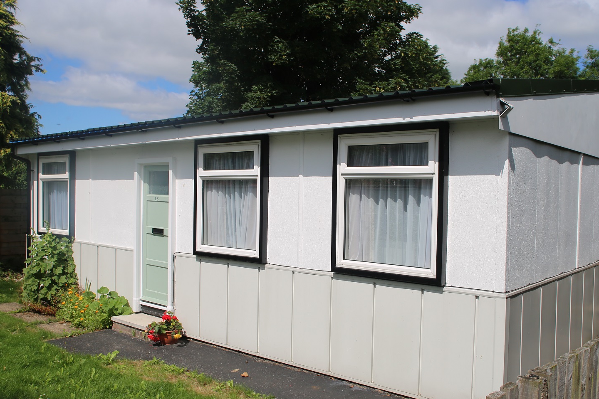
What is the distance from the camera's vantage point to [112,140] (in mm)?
7933

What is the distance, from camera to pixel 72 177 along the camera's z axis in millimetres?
9125

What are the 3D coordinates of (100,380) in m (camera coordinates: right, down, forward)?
(-1.92, 1.75, 4.90)

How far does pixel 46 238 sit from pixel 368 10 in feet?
43.0

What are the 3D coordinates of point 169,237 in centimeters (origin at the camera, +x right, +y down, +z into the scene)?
(-184, 54, 724)

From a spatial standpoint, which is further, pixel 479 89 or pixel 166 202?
pixel 166 202

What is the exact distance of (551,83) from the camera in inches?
202

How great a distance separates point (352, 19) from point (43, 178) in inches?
474

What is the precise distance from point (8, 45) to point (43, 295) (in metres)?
6.90

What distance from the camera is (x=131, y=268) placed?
7823 mm

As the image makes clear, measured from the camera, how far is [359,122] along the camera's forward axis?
16.1 ft

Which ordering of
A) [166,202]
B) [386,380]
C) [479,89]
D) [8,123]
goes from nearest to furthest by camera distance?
[479,89], [386,380], [166,202], [8,123]

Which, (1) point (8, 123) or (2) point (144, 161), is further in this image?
(1) point (8, 123)

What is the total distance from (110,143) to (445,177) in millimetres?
5473

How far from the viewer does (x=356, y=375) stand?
16.8ft

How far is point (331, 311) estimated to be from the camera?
17.5 feet

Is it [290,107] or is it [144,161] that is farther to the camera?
[144,161]

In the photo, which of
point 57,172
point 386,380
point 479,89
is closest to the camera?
point 479,89

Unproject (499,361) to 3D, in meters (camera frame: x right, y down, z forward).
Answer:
(1.72, 1.39, 4.21)

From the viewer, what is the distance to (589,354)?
9.20 feet

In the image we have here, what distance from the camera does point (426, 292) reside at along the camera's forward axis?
4.66 m

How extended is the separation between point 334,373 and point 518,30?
3467cm

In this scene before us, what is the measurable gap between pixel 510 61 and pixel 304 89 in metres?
21.5
